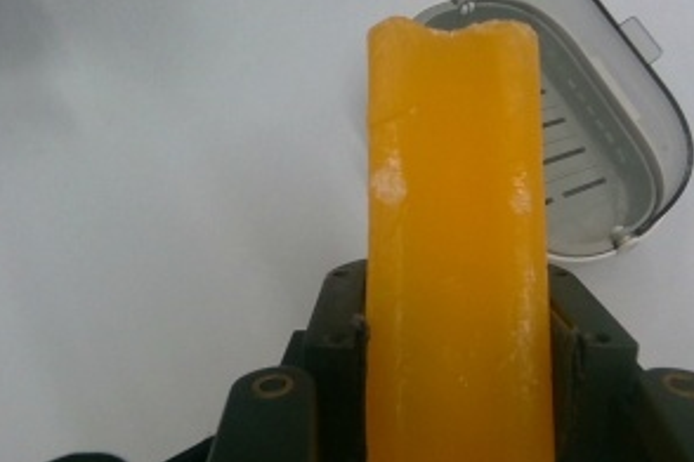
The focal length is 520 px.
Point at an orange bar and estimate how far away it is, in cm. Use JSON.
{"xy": [456, 291], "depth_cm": 8.1}
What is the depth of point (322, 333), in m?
0.079
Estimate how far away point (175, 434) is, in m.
0.214
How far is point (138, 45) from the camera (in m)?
0.264
